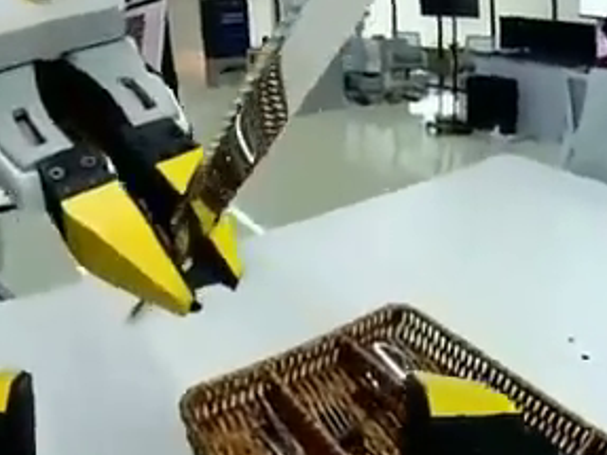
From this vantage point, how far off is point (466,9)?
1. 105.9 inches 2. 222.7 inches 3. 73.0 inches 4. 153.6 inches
4.

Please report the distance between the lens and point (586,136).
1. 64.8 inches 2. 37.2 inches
2.

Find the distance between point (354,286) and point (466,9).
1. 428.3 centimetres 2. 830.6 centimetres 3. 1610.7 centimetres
1.

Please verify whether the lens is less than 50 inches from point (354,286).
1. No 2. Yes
2.

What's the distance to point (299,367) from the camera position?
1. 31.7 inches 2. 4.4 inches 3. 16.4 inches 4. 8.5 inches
3.

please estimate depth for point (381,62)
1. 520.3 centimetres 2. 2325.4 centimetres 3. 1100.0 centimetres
1.

